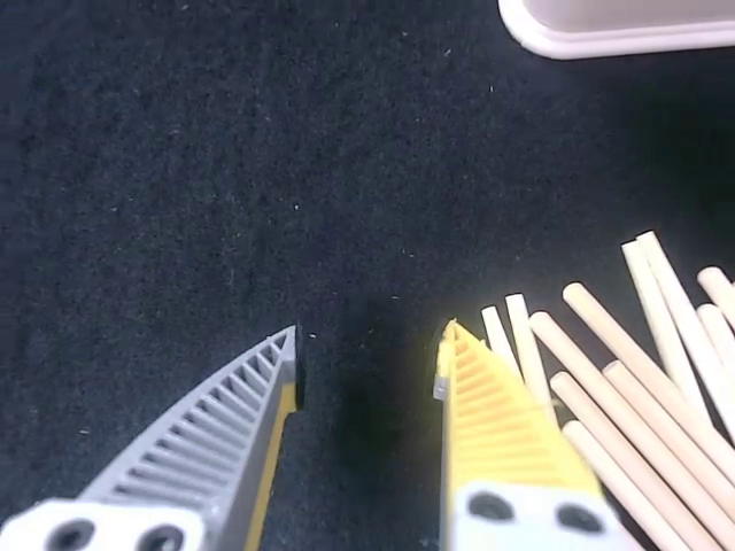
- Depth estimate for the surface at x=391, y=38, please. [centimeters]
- Around 16.9 cm
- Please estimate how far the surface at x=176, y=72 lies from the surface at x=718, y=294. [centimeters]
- Around 17.6 cm
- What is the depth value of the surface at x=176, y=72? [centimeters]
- Around 17.7 cm
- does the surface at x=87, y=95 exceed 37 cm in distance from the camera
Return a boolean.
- False
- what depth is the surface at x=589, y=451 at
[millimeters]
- Around 129 mm
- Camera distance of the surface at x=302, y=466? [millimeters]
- Around 143 mm
